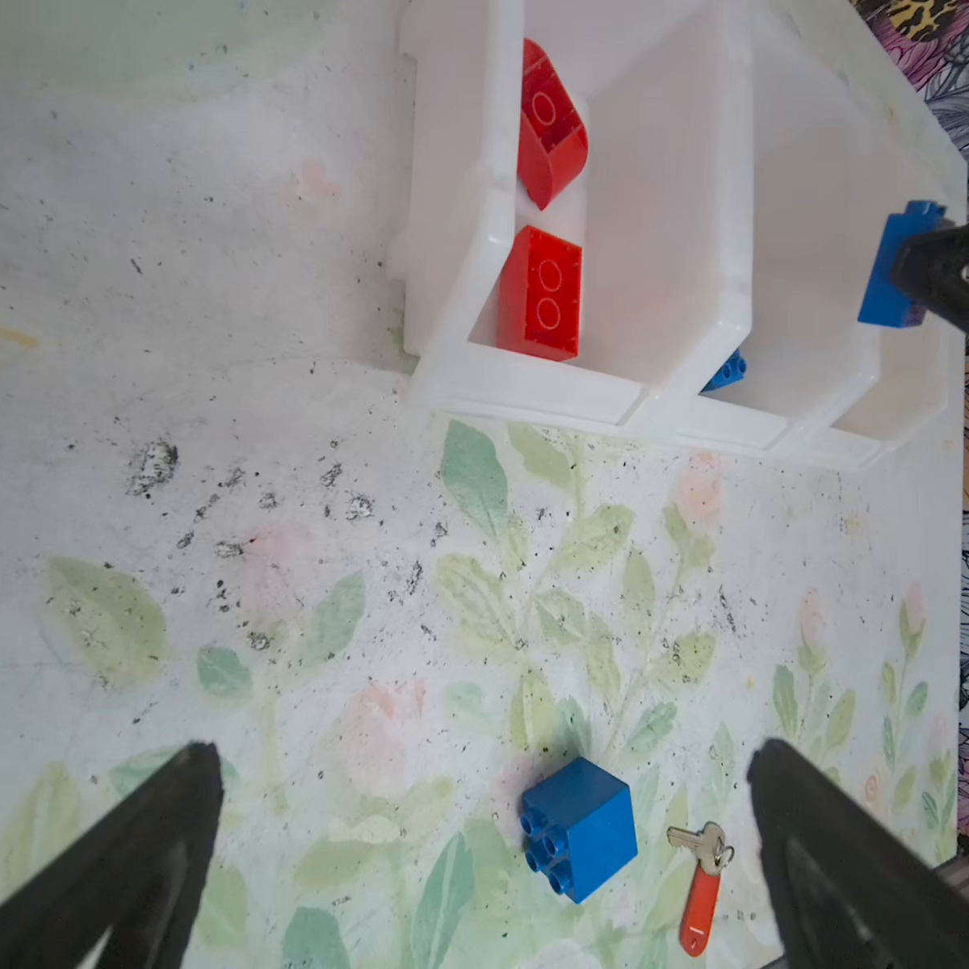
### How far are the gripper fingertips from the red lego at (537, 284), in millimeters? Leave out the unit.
189

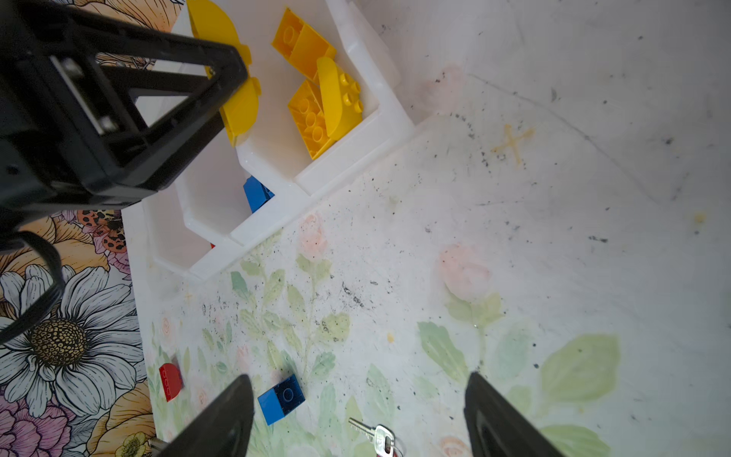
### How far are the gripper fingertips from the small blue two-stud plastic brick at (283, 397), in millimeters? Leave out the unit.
242

